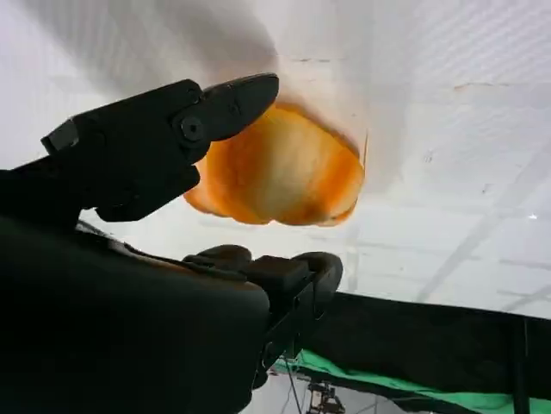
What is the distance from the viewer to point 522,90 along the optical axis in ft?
0.419

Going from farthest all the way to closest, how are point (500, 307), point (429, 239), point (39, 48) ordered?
point (500, 307) > point (429, 239) > point (39, 48)

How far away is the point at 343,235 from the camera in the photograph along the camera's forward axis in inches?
11.54

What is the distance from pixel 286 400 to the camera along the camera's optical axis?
133.6 cm

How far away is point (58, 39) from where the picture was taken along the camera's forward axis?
0.519ft

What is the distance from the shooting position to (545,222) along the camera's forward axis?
205mm

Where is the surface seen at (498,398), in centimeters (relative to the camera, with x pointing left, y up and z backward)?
(-42.3, -35.7, -63.4)

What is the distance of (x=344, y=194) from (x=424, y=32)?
8.2 cm

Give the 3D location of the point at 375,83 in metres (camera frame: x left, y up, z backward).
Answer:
(-0.042, 0.053, -0.141)

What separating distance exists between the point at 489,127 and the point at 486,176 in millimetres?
40

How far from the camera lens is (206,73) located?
6.18 inches

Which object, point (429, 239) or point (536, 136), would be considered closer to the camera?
point (536, 136)

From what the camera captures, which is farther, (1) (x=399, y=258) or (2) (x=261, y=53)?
(1) (x=399, y=258)

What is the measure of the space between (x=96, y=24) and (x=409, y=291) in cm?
39.7

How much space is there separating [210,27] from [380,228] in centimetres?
19.2

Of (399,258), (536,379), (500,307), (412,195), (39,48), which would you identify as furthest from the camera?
(536,379)

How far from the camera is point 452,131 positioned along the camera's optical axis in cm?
15.5

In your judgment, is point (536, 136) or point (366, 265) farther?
point (366, 265)

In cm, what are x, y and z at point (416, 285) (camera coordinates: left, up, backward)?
(-15.7, -8.4, -37.6)

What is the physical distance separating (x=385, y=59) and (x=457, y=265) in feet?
0.762

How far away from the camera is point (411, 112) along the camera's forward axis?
15.1 centimetres

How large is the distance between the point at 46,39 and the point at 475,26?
0.605 feet

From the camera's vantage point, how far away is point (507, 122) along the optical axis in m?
0.143
